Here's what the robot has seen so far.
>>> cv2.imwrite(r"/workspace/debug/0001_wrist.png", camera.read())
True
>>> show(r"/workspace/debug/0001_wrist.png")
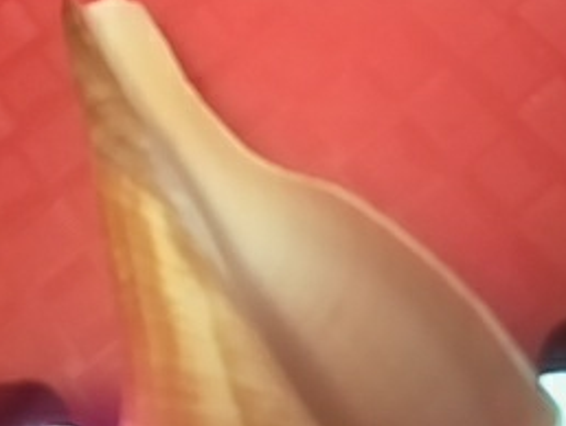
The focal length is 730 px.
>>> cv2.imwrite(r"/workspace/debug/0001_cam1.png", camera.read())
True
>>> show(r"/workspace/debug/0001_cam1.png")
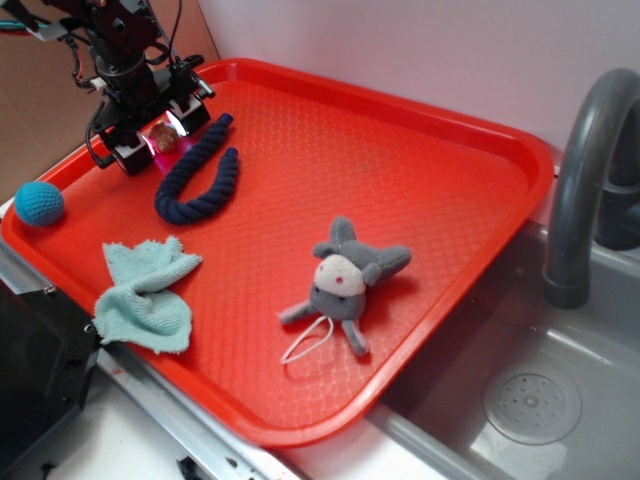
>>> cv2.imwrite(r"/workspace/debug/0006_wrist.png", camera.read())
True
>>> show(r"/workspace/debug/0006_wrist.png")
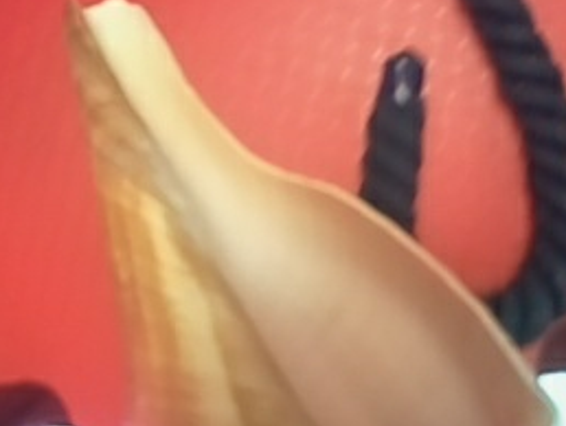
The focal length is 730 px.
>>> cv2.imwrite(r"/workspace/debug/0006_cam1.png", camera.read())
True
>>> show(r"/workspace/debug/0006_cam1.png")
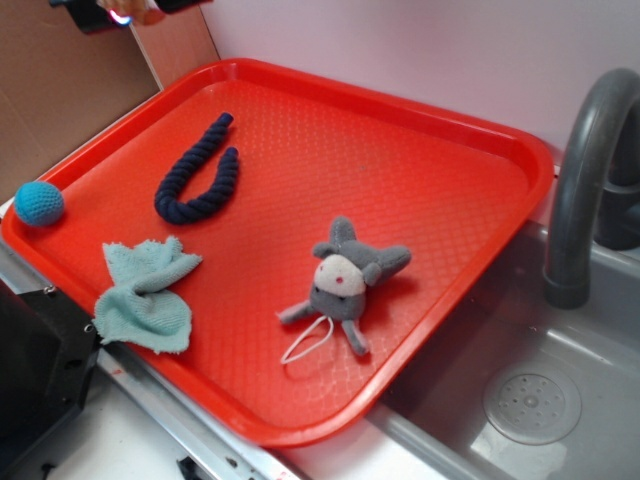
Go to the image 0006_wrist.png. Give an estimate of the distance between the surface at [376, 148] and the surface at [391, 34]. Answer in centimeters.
Best guess: 3.7 cm.
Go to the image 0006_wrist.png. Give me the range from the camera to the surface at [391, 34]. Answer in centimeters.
The camera is 22.5 cm from the surface at [391, 34].
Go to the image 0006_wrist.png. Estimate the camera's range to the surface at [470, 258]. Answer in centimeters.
22.7 cm from the camera.
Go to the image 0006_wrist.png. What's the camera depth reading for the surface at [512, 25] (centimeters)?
I'd say 20.9 cm.
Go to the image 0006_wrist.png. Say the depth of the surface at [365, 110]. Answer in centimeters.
Looks like 22.8 cm.
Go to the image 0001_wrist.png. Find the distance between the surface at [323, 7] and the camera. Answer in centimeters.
Maybe 8.3 cm.
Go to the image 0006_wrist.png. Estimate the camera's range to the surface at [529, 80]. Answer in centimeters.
Looks like 21.0 cm.
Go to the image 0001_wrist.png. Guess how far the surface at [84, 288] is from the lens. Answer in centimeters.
7.8 cm.
